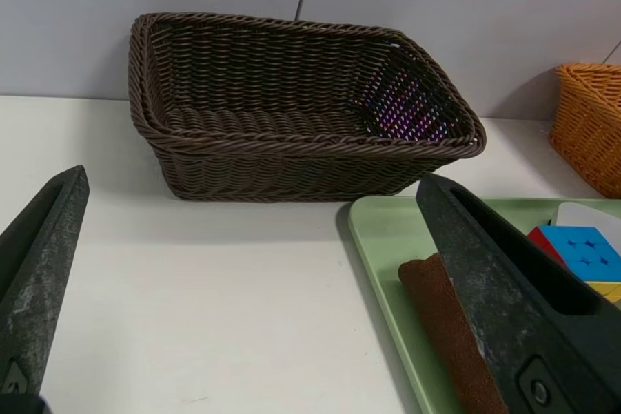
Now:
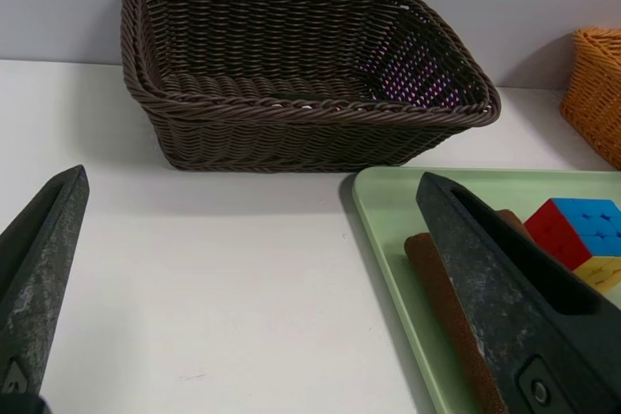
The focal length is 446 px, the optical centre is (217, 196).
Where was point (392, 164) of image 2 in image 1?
[386, 194]
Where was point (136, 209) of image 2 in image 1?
[141, 237]
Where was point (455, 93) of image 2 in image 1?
[443, 126]
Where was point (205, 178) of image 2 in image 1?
[207, 207]
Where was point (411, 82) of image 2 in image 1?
[402, 115]
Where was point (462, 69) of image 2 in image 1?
[449, 104]
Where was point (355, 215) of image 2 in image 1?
[351, 243]
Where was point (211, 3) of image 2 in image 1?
[213, 43]
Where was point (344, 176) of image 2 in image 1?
[341, 205]
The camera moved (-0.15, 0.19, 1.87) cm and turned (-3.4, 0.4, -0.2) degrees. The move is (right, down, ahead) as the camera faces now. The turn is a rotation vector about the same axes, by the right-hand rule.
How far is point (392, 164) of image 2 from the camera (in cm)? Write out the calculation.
Match in image 1: (386, 194)
Lens distortion: small
Corrected for the turn = (386, 194) rotated by (3.4, -0.4, 0.2) degrees = (383, 168)
Parallax in x = 383 - 392 = -9 px, too small to triangulate
Estimated depth: about 41.2 cm
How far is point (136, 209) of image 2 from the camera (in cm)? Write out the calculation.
Match in image 1: (141, 237)
Lens distortion: small
Corrected for the turn = (141, 237) rotated by (3.4, -0.4, 0.2) degrees = (138, 210)
Parallax in x = 138 - 136 = 2 px, too small to triangulate
Estimated depth: about 35.7 cm
